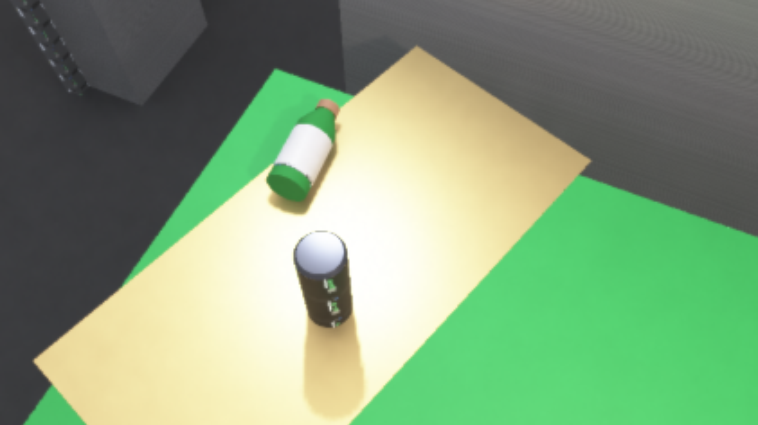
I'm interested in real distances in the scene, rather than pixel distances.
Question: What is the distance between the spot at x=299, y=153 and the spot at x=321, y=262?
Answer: 205 millimetres

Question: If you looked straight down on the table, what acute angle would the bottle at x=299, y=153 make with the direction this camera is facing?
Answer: 21 deg

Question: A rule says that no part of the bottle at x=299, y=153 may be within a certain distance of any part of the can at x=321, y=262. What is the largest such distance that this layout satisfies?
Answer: 110 millimetres

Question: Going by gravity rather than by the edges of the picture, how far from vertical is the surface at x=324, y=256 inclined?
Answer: 90 deg

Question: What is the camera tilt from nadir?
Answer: 31 deg

